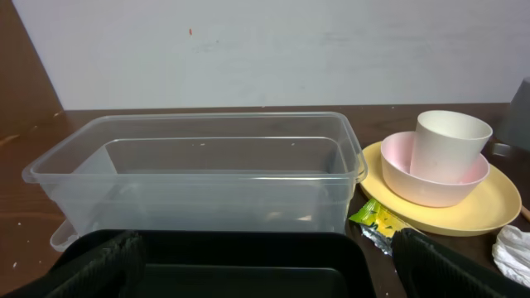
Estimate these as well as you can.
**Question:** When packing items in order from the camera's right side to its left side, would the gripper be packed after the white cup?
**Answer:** Yes.

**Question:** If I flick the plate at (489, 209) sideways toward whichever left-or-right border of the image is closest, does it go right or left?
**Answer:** Right.

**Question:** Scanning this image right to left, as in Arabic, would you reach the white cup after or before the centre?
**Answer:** Before.

